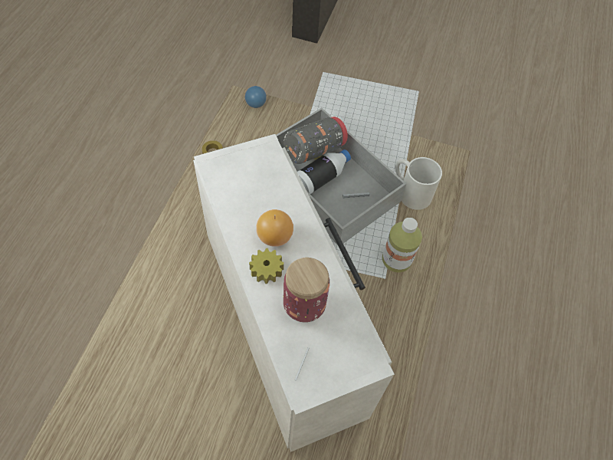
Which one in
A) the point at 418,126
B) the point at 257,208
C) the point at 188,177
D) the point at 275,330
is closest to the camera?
the point at 275,330

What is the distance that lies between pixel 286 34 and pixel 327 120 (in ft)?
4.781

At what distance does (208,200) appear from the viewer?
3.501 feet

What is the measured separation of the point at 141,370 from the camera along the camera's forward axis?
1156mm

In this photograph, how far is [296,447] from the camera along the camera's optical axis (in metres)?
1.073

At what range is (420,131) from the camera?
94.14 inches

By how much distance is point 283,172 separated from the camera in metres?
1.088

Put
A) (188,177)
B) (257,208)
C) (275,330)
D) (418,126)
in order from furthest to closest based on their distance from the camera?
(418,126)
(188,177)
(257,208)
(275,330)

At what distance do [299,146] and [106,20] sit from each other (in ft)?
5.879

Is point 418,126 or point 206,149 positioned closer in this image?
point 206,149

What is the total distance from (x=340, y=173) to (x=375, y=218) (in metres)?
0.142

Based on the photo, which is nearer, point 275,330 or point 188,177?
point 275,330

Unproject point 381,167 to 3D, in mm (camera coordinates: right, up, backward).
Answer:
(178, 148, -1377)

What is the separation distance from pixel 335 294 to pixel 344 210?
447mm

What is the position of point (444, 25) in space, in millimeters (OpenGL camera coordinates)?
(657, 970, -2751)

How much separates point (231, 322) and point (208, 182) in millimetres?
321

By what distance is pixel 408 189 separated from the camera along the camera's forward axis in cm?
135.1

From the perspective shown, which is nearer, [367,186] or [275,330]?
[275,330]

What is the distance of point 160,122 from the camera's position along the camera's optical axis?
2.351m

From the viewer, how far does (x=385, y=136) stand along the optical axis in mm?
1509

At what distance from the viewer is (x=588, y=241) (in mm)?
2146

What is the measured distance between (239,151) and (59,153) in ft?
4.627

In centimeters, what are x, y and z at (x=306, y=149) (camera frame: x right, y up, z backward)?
(0.1, 18.3, -131.2)
